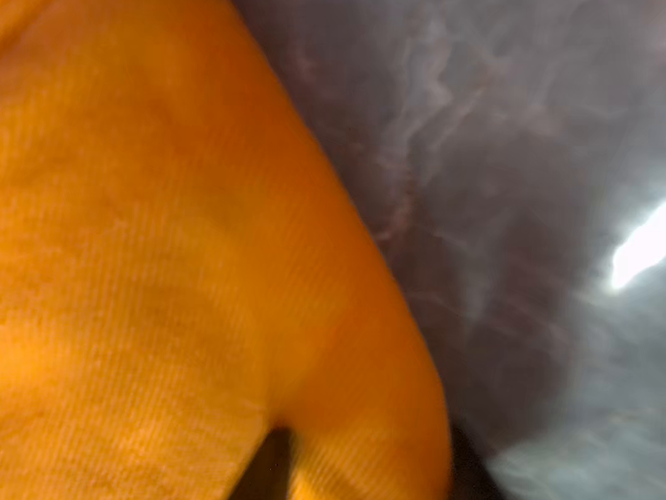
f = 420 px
Of pixel (x=597, y=179) and pixel (x=151, y=383), the camera is closer to pixel (x=597, y=179).
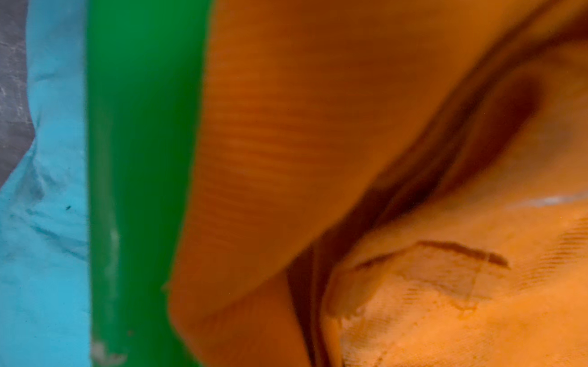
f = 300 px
Of pixel (x=416, y=338) and pixel (x=52, y=291), the camera is closer to pixel (x=416, y=338).
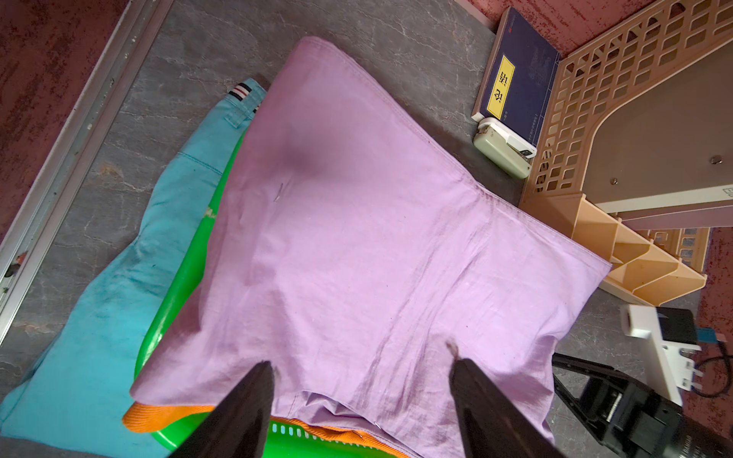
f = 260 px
Of pixel (x=615, y=284) and pixel (x=108, y=368), the camera is closer to pixel (x=108, y=368).
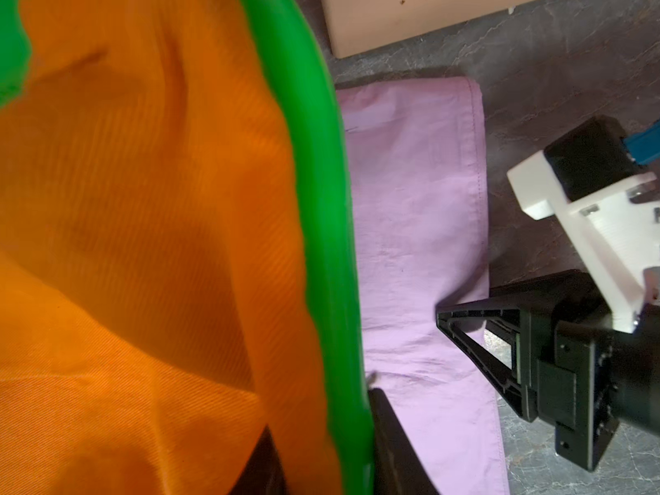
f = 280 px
Of pixel (x=560, y=341) and pixel (x=472, y=172), the camera is closer to pixel (x=560, y=341).
